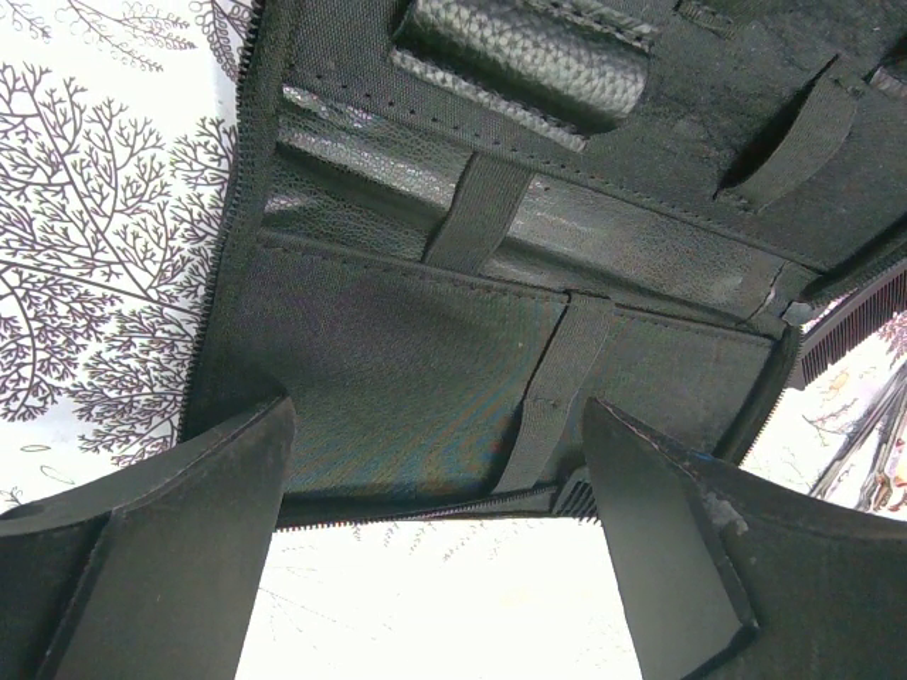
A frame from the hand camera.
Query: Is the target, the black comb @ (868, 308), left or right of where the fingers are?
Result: With the gripper as reference, the black comb @ (868, 308) sits to the right.
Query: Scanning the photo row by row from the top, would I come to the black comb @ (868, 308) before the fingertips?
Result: Yes.
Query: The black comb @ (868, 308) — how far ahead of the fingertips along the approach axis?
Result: The forward offset of the black comb @ (868, 308) from the gripper's fingertips along the gripper's axis is 3.6 in.
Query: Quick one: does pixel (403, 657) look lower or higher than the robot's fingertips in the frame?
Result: In the frame, pixel (403, 657) appears lower than the robot's fingertips.
